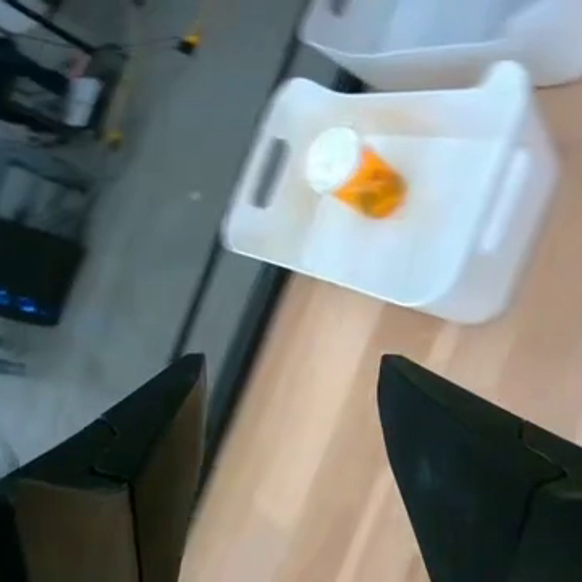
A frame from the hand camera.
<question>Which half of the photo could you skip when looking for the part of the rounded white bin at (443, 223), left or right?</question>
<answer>Left</answer>
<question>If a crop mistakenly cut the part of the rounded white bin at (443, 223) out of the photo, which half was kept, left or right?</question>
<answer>Left</answer>
